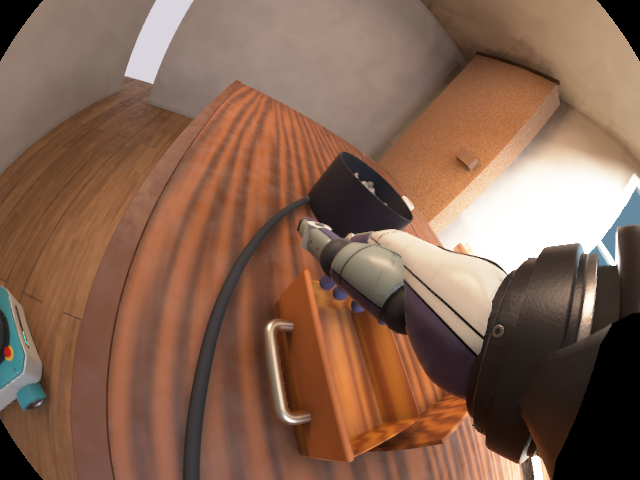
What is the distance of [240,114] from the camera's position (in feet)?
2.335

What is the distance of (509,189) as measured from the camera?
4.312 feet

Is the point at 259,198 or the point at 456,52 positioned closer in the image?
the point at 259,198

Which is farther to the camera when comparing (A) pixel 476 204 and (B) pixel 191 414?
(A) pixel 476 204

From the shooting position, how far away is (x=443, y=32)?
1.487m

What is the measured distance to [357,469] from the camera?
0.570ft

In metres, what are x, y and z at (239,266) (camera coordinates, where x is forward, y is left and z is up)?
(0.284, 0.109, -0.036)

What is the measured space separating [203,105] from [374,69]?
1.894 meters

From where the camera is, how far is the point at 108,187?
847 millimetres

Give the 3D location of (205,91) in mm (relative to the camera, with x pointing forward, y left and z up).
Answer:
(1708, 1184, 1536)

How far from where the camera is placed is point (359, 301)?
0.091 meters

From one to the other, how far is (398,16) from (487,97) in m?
1.308

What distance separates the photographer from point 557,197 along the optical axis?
3.092 ft

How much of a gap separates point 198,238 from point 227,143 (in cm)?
34.5

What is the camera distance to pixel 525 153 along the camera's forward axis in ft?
3.923

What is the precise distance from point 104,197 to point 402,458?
157.8 centimetres

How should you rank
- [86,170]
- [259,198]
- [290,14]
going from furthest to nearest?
[290,14], [86,170], [259,198]

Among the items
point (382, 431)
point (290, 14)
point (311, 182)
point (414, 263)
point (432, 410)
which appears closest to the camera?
point (414, 263)

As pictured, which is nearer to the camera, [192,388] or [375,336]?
[192,388]

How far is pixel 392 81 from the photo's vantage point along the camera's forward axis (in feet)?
6.577

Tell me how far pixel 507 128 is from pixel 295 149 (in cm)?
164.7

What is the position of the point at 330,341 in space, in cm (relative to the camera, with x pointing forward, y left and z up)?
(30.4, -1.6, -15.0)

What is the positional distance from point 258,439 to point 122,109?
2.599m
